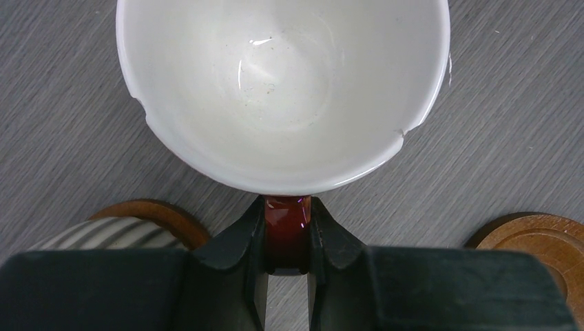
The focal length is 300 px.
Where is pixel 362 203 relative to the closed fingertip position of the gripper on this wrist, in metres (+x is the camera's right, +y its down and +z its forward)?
(0.053, 0.008, 0.063)

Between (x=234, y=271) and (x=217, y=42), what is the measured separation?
10.3 centimetres

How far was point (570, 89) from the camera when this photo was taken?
209 mm

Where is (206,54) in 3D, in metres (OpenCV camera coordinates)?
(-0.036, -0.048, 0.126)

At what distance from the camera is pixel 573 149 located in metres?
0.21

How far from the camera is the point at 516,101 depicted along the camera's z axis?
8.24 inches

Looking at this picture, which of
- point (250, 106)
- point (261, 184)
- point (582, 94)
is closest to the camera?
point (261, 184)

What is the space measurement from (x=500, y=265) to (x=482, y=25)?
0.777 feet

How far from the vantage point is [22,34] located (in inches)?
8.49

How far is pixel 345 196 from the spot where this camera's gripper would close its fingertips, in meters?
0.07

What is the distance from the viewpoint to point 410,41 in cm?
10.6

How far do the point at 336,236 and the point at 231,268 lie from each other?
0.04m

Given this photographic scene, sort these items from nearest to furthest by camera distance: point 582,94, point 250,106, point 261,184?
point 261,184, point 250,106, point 582,94

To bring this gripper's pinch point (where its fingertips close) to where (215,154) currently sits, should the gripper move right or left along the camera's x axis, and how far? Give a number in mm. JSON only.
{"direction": "left", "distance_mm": 24}

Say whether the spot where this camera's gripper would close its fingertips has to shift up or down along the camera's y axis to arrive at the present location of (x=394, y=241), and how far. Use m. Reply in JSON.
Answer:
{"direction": "down", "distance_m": 0.035}

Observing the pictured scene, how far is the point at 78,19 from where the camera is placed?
8.44 inches

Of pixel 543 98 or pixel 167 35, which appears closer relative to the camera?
pixel 167 35

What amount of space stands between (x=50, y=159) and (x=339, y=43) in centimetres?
22.1

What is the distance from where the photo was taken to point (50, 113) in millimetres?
216

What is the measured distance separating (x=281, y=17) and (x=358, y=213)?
0.14 meters

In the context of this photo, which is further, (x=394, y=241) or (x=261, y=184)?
(x=394, y=241)

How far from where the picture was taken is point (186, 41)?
118mm

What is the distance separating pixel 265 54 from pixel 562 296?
5.21 inches

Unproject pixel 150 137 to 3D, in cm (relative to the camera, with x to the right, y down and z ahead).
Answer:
(-10.2, -2.2, 21.5)

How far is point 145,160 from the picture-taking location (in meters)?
0.21

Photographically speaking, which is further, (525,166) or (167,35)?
(525,166)

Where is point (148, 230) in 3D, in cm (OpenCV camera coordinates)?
(-8.0, 3.5, 16.6)
